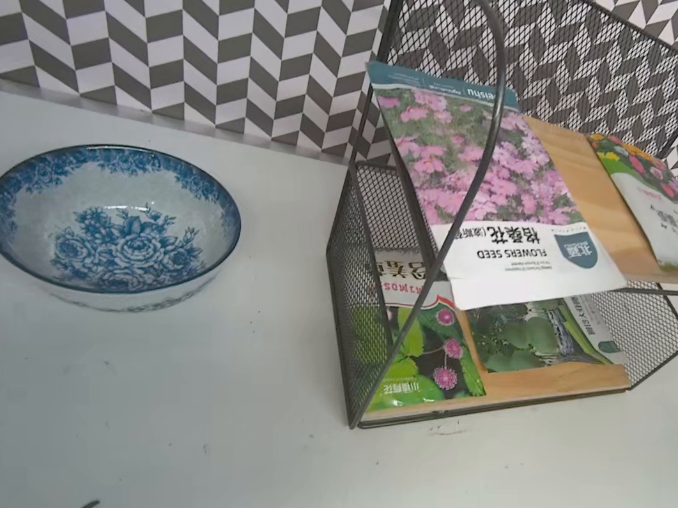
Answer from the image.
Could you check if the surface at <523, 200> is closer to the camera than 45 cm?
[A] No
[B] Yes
B
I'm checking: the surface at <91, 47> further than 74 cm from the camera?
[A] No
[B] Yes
A
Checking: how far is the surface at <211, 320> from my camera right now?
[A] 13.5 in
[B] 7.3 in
A
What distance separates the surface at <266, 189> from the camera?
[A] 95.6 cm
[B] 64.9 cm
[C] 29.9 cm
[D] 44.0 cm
D
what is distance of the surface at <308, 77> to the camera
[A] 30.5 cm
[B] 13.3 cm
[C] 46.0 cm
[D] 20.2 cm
C
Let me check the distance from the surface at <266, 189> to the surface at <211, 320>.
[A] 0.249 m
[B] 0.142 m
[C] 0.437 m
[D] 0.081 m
B
